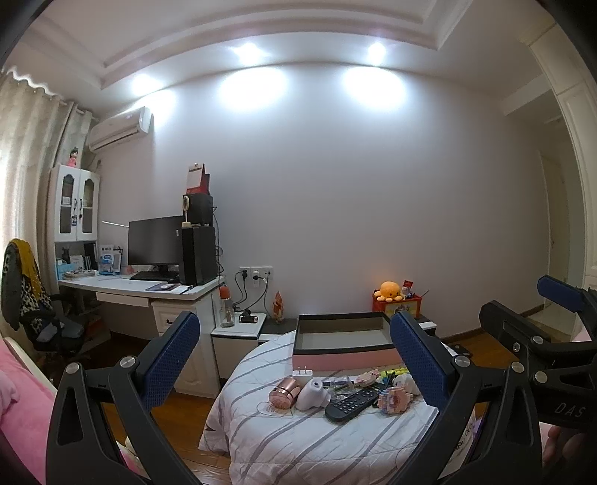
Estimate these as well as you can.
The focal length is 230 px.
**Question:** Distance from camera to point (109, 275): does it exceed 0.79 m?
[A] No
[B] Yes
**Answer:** B

